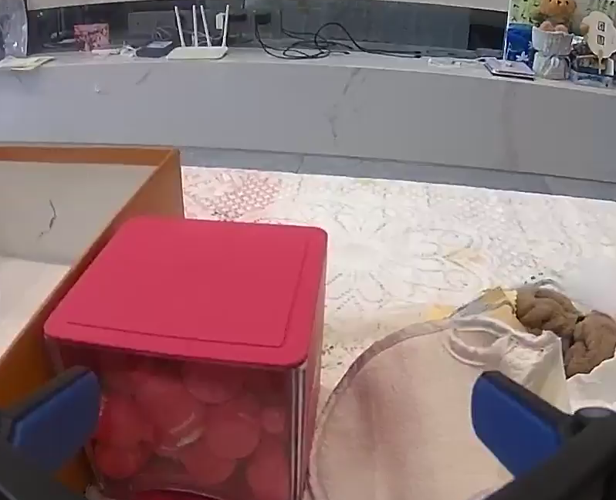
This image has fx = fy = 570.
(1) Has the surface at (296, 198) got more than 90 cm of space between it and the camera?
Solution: No
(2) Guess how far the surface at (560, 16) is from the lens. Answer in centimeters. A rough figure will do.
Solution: Maybe 167 cm.
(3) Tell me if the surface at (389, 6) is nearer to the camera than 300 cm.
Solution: Yes
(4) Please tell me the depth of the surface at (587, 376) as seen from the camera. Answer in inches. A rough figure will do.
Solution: Depth: 13 in.
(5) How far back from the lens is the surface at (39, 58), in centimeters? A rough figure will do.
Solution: Approximately 193 cm.
